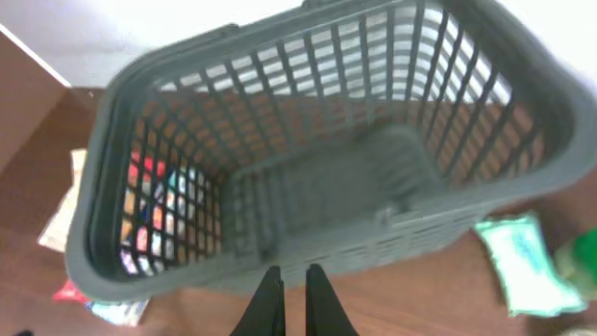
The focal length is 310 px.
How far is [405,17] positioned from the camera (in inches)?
15.33

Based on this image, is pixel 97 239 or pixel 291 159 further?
pixel 291 159

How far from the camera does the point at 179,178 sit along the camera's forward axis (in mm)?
459

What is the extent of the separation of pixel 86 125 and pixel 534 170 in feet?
3.058

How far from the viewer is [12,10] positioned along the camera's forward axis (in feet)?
2.266

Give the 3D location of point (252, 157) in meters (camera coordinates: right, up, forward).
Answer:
(-0.083, 0.019, 0.559)

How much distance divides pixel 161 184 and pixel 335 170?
0.275 m

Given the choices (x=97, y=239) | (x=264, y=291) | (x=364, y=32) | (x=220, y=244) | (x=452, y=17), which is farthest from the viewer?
(x=220, y=244)

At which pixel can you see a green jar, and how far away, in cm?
(588,258), 34.6 cm

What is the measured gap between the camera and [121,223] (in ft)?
0.990

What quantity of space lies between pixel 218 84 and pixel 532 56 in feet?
1.194

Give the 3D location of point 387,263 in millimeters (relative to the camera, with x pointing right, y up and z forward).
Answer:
(132, -140, 461)

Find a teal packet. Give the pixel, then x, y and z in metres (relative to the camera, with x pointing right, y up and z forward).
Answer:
(520, 263), at (0.285, -0.122, 0.399)

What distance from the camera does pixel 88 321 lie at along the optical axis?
1.719ft

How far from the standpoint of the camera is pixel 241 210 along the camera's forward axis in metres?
0.536

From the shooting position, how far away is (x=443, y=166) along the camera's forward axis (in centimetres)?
48.0

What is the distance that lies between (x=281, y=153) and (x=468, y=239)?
329mm

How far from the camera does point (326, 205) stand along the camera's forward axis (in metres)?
0.506

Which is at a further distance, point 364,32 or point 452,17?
point 364,32
